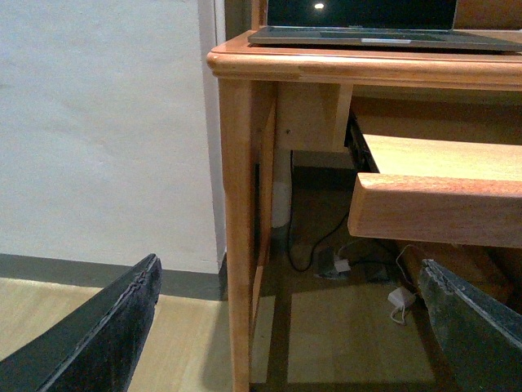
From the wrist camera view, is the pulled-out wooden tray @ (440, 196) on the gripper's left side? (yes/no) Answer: No.
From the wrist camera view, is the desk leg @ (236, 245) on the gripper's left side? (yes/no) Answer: Yes.
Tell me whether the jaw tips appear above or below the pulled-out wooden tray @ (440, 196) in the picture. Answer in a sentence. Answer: In the picture, the jaw tips are below the pulled-out wooden tray @ (440, 196).
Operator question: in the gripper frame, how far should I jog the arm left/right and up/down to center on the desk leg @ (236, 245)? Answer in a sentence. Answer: To line the gripper up with the desk leg @ (236, 245) in its own frame, it should move 4.3 centimeters to the left and 22.9 centimeters down.
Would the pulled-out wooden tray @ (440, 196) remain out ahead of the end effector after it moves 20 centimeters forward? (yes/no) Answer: No.
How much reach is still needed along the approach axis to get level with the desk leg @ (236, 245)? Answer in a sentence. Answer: Projected onto the approach axis, the distance from the fingertips to the desk leg @ (236, 245) comes to 30.7 centimeters.
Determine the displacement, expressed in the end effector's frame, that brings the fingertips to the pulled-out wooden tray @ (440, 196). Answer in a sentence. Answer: Using the gripper's own axes, the move from the fingertips to the pulled-out wooden tray @ (440, 196) is 11.8 centimeters to the right, 4.2 centimeters down and 12.1 centimeters forward.
